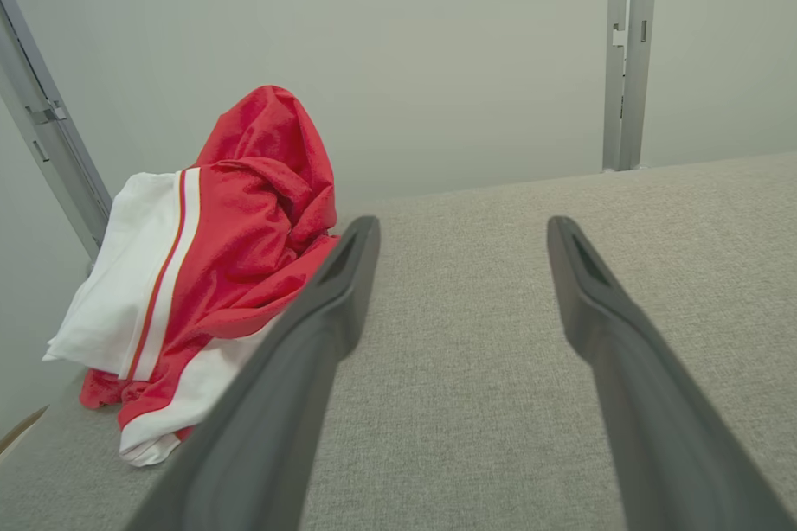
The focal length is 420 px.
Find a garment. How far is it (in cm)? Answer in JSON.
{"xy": [210, 253], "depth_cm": 27.2}
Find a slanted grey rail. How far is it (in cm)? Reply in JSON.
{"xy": [20, 81], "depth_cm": 61.2}
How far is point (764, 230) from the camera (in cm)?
34.0
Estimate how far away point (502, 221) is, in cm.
41.4
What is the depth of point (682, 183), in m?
0.443
